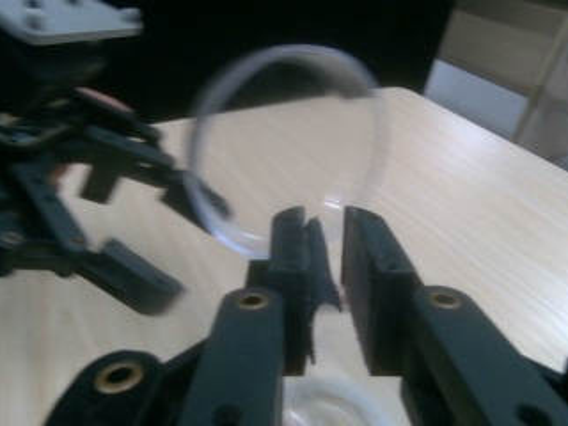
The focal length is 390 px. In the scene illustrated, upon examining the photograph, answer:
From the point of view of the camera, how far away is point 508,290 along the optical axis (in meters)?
0.292

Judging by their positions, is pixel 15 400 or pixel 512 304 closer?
pixel 15 400

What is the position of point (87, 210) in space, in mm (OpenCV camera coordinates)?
(-168, -2, 331)

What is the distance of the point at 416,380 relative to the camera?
6.9 cm

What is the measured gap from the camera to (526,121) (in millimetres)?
1442

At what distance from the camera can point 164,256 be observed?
11.65 inches

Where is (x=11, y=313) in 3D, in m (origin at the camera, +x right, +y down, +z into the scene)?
(-0.176, 0.065, 0.249)

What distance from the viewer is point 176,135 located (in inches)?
17.45

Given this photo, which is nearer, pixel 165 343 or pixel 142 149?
pixel 142 149

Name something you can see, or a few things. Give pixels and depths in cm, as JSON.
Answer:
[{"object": "lid", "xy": [286, 151], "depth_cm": 41.9}]

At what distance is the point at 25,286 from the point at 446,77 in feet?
6.254

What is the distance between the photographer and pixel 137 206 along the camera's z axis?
34.0 cm

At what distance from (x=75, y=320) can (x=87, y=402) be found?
229mm

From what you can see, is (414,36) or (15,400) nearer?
(15,400)

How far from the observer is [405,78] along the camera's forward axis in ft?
4.044

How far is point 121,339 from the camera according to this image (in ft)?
0.786

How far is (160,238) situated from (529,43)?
158.9cm

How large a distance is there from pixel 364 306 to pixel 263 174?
30.9 centimetres
